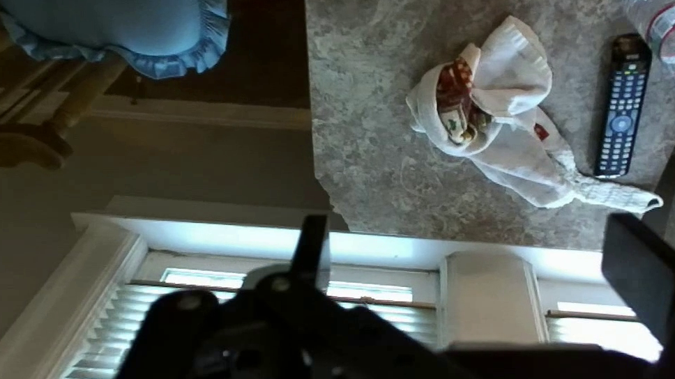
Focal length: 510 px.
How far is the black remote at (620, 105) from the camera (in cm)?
65.8
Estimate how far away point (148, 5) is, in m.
0.785
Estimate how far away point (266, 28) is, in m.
1.257
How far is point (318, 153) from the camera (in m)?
0.806
